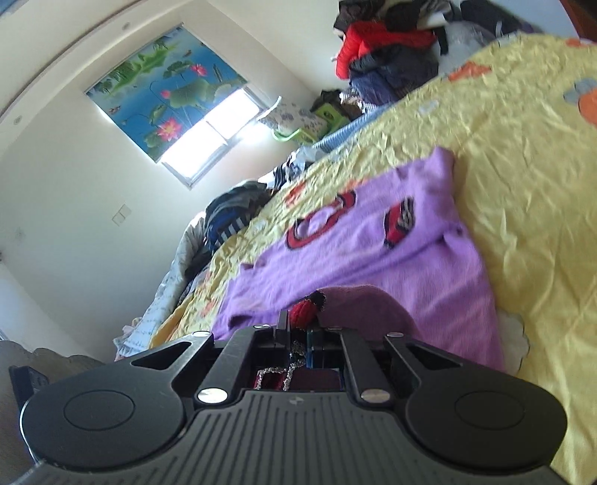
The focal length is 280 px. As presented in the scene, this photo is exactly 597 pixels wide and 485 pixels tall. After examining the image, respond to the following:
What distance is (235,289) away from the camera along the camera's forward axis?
1.786 ft

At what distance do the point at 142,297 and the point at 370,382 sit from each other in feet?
8.16

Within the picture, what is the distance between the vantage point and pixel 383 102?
135.9 cm

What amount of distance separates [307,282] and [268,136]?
8.233ft

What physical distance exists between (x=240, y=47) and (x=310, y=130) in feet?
4.60

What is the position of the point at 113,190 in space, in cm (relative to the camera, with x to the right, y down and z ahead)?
(-156.6, -52.0, 200.2)

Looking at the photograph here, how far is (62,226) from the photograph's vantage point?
5.880ft

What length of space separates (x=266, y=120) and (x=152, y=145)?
3.443 feet

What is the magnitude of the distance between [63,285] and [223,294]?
2.18 m

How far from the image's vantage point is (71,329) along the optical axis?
5.931 feet

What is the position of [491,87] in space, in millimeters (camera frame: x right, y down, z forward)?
(350, -289, 338)

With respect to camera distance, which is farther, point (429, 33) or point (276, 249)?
point (429, 33)

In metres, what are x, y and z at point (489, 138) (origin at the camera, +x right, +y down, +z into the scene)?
(0.249, -0.142, 0.269)

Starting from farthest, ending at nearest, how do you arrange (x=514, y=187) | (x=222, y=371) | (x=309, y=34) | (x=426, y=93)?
(x=309, y=34) > (x=426, y=93) > (x=514, y=187) > (x=222, y=371)

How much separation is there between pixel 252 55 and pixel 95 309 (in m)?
2.97

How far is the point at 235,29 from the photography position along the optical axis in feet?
7.76

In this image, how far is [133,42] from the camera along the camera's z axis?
191.8 centimetres

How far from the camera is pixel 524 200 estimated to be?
18.4 centimetres

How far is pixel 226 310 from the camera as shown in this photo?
0.54 meters

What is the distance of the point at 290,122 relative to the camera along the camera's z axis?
2238 mm

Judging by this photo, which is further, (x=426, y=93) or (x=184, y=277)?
(x=184, y=277)

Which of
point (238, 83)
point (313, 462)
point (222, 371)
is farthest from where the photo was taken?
point (238, 83)

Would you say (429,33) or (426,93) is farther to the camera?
(429,33)
